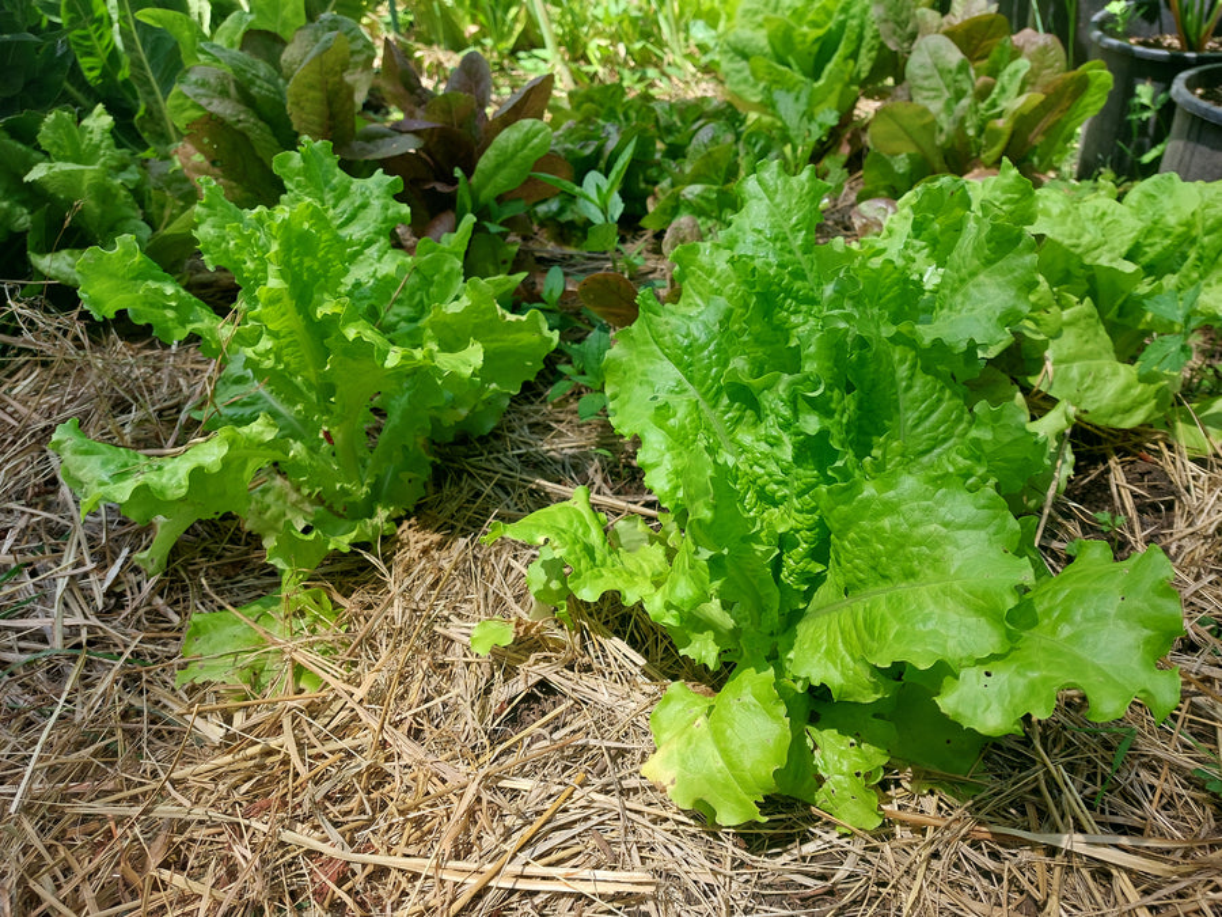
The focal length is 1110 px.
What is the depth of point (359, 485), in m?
0.71
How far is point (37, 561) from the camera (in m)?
0.71
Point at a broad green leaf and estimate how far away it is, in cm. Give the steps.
Position in the image: (1080, 645)
Edges: (952, 716), (1172, 591)
Span in pixels = √((1172 - 952)² + (716 - 591)²) = 253 px
Real span ≈ 11.5 cm
Depth = focal length · real span / span in pixels = 1110 · 11.5 / 253 = 50.5 cm
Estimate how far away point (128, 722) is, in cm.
62.6
